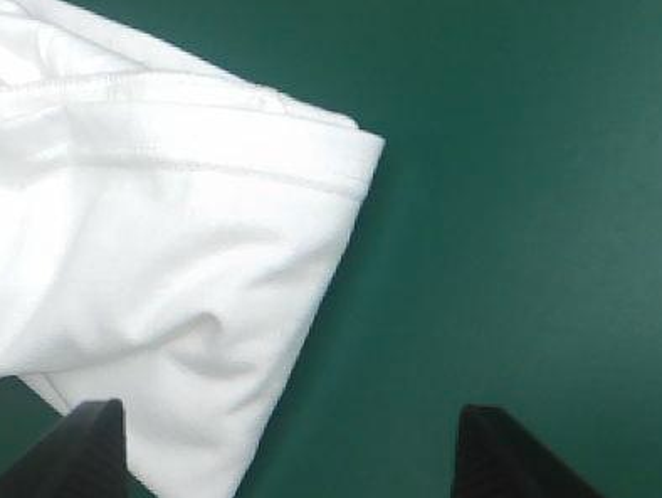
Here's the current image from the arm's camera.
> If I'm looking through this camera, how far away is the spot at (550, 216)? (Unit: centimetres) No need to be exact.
Around 26 centimetres.
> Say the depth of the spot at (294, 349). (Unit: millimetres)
Approximately 263 millimetres.
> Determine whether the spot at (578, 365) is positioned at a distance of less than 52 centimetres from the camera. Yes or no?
Yes
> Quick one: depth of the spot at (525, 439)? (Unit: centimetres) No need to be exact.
It's 11 centimetres away.
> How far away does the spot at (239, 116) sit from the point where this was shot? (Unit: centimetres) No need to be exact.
Depth: 26 centimetres.
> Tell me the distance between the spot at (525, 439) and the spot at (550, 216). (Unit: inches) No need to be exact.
Roughly 6 inches in a straight line.
